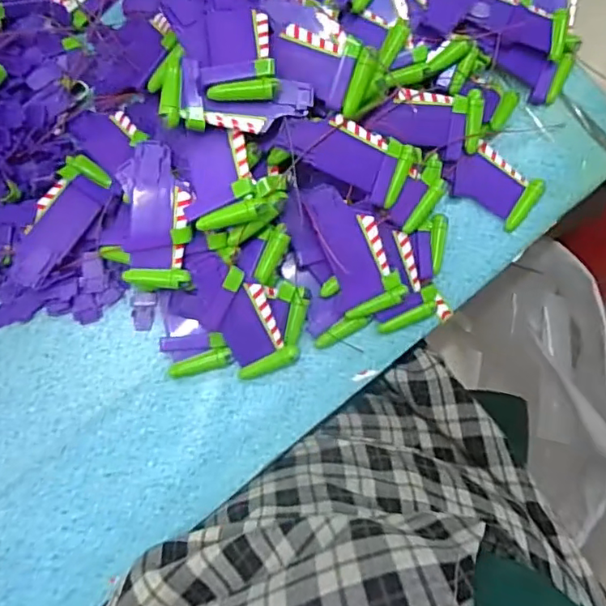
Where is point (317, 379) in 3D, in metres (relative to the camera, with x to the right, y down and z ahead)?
(0.009, 0.048, 0.383)

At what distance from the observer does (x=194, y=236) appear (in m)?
0.336

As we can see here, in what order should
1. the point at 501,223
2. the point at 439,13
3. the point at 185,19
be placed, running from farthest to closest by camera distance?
the point at 501,223
the point at 439,13
the point at 185,19

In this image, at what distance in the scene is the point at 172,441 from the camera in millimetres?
371

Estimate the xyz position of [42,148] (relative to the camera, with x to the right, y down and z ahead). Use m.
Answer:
(-0.178, -0.108, 0.355)

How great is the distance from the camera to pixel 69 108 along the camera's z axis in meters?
0.365

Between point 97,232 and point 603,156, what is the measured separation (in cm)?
37.5

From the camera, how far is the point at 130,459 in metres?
0.369

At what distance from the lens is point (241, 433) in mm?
375

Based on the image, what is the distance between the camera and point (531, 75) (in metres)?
0.396

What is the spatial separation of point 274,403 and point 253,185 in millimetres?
148

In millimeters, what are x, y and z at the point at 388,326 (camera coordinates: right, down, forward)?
(58, 12, 380)

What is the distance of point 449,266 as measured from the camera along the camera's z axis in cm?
39.2

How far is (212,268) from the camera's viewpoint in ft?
1.115

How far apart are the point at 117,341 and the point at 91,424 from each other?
55mm

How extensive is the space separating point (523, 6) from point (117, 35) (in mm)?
303

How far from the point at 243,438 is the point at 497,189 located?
0.251m

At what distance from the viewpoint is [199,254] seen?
1.113 feet

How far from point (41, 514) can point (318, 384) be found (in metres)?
0.193

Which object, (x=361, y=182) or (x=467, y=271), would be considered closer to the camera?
(x=361, y=182)

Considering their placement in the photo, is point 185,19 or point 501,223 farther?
point 501,223

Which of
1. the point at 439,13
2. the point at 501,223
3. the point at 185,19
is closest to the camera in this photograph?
the point at 185,19

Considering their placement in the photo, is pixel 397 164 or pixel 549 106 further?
pixel 549 106
